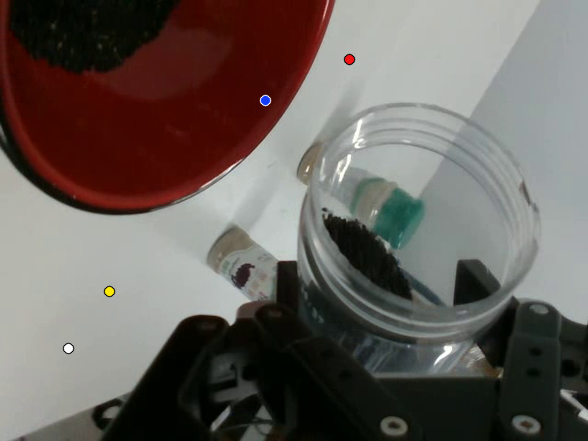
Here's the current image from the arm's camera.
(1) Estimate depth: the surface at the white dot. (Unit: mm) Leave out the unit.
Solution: 344
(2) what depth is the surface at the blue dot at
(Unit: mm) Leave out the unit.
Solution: 259
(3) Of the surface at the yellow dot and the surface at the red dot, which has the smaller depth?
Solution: surface at the yellow dot
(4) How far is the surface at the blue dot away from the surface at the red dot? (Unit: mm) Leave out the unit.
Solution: 176
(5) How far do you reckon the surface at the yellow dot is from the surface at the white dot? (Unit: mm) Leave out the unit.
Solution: 43
